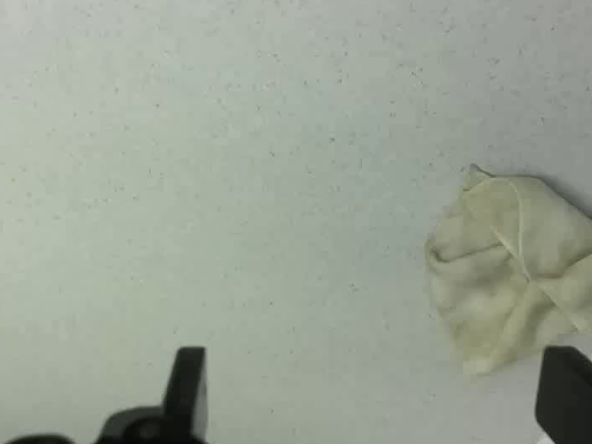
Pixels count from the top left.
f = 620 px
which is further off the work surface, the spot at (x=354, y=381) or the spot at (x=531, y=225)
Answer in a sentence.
The spot at (x=531, y=225) is higher.
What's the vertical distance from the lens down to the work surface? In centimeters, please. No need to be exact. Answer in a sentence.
It's 47 centimeters up.
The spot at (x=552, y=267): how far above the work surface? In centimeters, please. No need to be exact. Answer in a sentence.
Its height is 4 centimeters.
